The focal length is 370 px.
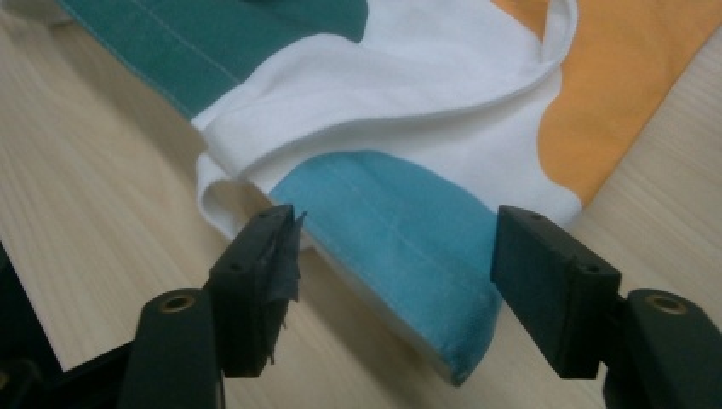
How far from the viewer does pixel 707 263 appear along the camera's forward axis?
17.8cm

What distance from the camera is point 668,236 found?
0.604 feet
